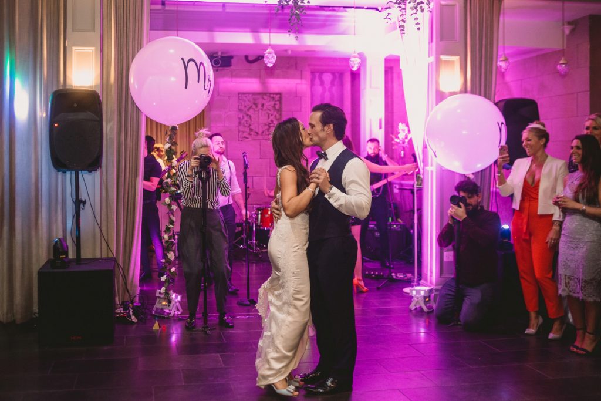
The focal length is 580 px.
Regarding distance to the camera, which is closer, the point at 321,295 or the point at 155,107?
the point at 321,295

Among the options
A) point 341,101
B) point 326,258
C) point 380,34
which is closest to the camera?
point 326,258

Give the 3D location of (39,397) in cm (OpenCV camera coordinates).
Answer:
(-153, 115, 340)

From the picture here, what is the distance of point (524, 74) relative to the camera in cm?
973

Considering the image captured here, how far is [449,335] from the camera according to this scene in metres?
4.78

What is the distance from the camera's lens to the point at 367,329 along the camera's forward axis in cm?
496

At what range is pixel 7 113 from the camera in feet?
16.6

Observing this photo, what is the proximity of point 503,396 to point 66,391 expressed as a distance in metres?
2.61

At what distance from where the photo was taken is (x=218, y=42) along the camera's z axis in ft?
29.8

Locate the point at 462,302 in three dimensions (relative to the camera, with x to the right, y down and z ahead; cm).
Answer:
(142, 89, 510)

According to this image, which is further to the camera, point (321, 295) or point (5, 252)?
point (5, 252)

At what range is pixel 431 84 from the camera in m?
5.99

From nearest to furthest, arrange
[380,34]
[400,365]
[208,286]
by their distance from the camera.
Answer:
[400,365] < [208,286] < [380,34]

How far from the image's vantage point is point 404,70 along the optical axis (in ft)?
21.0

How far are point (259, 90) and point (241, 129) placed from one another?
0.80m

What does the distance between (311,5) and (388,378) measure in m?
4.98

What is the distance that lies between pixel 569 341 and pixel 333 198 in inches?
104

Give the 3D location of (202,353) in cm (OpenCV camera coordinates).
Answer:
(-72, 113, 429)

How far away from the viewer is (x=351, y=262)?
3477mm

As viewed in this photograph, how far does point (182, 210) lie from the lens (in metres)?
4.99

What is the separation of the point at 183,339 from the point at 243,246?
13.2 feet

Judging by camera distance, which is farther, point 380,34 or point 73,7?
point 380,34

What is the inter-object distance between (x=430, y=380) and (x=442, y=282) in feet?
7.67
